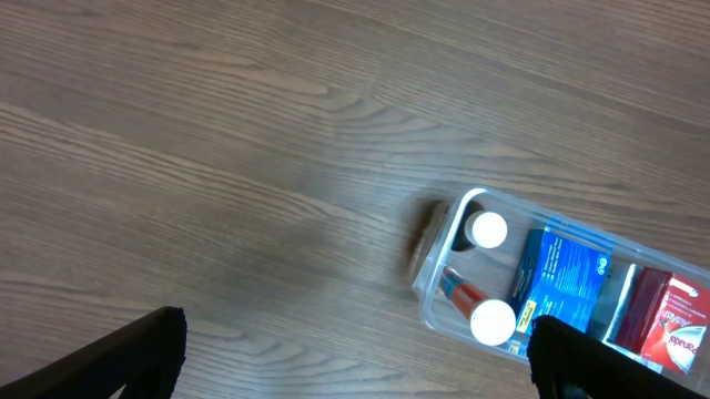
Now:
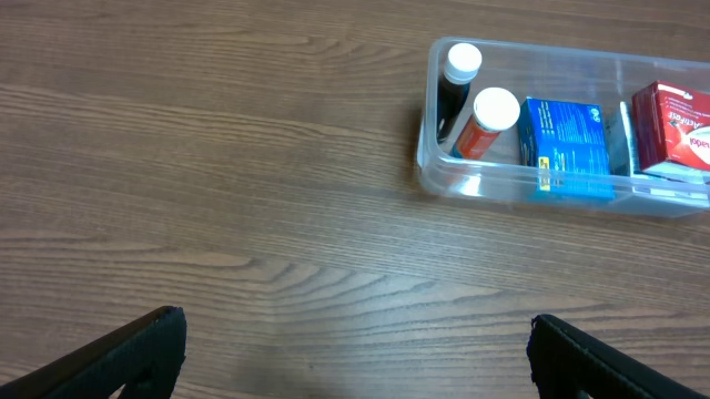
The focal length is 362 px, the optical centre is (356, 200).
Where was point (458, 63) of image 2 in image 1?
[480, 236]
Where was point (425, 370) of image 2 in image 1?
out of view
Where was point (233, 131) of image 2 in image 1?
[234, 196]
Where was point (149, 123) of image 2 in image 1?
[144, 172]
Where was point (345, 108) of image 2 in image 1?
[354, 186]
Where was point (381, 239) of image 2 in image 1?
[364, 331]
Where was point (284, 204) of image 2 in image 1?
[278, 284]
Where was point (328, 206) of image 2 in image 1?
[320, 292]
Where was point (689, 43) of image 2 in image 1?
out of view
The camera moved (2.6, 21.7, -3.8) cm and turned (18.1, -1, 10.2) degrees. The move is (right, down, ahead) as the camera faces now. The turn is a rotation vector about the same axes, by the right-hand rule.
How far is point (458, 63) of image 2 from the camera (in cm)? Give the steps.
In image 1: (480, 236)
Lens distortion: small
Without the rotation = (480, 236) rotated by (-18.1, 1, -10.2) degrees = (512, 333)
Parallax in y = 333 − 63 = 270 px
Pixels from centre = 333 − 200 = 133 px
Depth = (focal length × move down − pixels from centre × move ahead) ÷ parallax = (362 × 21.7 − 133 × (-3.8)) ÷ 270 = (7855.4 − (-505.4)) ÷ 270 = 8360.8 ÷ 270 = 31.0 cm
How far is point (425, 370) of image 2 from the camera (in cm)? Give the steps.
In image 1: out of view, so can't triangulate
Estimated depth ≈ 33.5 cm
